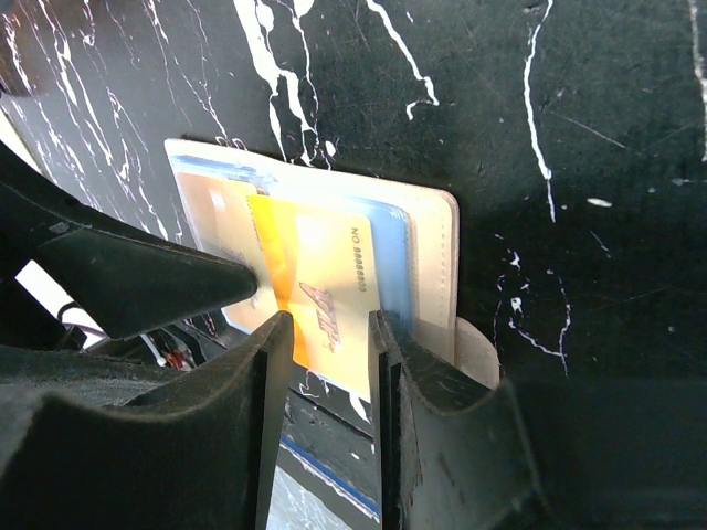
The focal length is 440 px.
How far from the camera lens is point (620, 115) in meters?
0.08

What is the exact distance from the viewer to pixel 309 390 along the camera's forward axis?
241 millimetres

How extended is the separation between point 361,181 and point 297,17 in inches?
1.93

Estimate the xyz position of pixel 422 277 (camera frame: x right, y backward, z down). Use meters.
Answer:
(0.020, -0.128, 0.003)

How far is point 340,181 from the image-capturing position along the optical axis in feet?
0.45

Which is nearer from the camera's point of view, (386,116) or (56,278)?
(386,116)

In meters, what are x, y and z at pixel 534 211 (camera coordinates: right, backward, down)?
(0.041, -0.100, -0.013)

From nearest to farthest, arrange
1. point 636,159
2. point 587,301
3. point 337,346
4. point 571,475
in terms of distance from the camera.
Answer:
1. point 571,475
2. point 636,159
3. point 587,301
4. point 337,346

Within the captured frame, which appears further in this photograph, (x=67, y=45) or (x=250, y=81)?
(x=67, y=45)

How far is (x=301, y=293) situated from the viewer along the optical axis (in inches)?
6.91

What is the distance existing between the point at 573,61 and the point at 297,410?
9.84 inches

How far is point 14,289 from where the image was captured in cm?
17.4

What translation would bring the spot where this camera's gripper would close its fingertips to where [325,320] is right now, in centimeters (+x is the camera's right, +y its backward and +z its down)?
(-0.3, -2.4, 0.4)

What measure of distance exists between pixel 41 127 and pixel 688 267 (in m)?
0.47

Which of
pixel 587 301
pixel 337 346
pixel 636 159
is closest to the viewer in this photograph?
pixel 636 159

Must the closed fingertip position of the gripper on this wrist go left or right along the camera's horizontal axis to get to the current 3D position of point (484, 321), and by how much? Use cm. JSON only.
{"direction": "right", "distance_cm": 4.6}

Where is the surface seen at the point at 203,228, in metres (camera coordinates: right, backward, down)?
(-0.072, -0.207, -0.020)

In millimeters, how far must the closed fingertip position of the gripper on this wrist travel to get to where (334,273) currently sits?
17

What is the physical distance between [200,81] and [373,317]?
0.12 m

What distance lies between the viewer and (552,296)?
0.11m

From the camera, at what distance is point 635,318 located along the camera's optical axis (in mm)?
95

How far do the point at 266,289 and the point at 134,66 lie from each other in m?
0.12

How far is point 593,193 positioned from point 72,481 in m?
0.10

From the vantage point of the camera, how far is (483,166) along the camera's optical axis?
103mm

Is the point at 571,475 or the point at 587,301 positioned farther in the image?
the point at 587,301

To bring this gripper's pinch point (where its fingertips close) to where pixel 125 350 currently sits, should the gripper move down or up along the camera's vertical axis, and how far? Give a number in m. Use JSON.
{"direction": "down", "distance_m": 0.060}

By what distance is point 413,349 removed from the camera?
10.3cm
